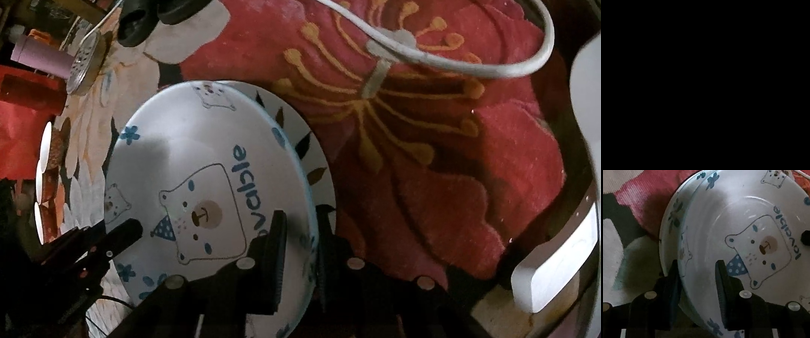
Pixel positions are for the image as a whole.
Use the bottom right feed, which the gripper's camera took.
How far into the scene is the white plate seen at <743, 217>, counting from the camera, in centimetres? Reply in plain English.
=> From the viewpoint of this photo, the white plate seen at <743, 217> is 15.1cm away.
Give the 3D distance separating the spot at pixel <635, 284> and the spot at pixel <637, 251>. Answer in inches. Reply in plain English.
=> From the spot at pixel <635, 284> to the spot at pixel <637, 251> it is 1.4in.
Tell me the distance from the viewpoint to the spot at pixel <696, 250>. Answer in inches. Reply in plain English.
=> The spot at pixel <696, 250> lies at roughly 4.9in from the camera.
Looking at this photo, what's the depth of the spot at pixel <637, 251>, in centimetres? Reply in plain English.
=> The estimated depth of the spot at pixel <637, 251> from the camera is 15.6cm.
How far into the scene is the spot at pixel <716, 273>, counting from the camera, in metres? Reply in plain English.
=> The distance from the camera to the spot at pixel <716, 273> is 0.111m.
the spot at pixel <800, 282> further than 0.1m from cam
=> yes
